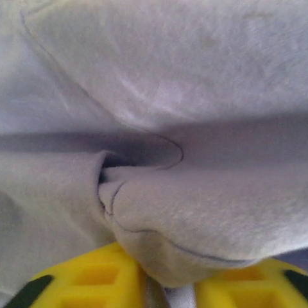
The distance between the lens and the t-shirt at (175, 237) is 58 mm.
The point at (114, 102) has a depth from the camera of 96 mm.
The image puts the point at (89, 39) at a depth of 86 mm.
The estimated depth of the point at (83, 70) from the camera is 92 mm.
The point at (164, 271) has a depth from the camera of 62 mm.
